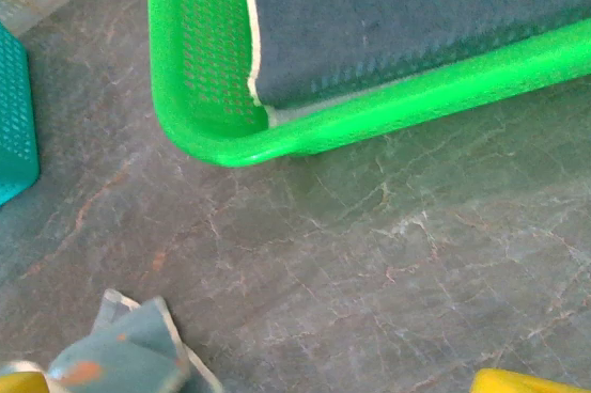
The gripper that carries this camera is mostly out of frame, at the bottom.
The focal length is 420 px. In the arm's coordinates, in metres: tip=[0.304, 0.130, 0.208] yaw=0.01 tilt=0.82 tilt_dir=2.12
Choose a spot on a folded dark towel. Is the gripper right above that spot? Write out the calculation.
Folded dark towel: pixel (392, 34)
Spot straight below the gripper: (408, 349)
Gap right in the picture ≈ 0.015 m, ignoring height (the point only appears left of the landing spot because of the viewpoint)
Gap up in the picture ≈ 0.187 m
Picture right, in the arm's axes = (cos(yaw), sin(yaw)) = (cos(0.01), sin(0.01)) = (1.000, 0.010)
Picture up, in the arm's axes = (-sin(yaw), cos(yaw)) = (-0.010, 1.000)
Move = gap right × picture right + gap up × picture up = 0.015 × (1.000, 0.010) + 0.187 × (-0.010, 1.000) = (0.013, 0.187) m
Target = tip + move = (0.304, 0.130) + (0.013, 0.187) = (0.317, 0.317) m
Length of the move = √(0.013² + 0.187²) = 0.187 m
Lined up (within 0.02 m)? 0.187 ≥ 0.02, so no
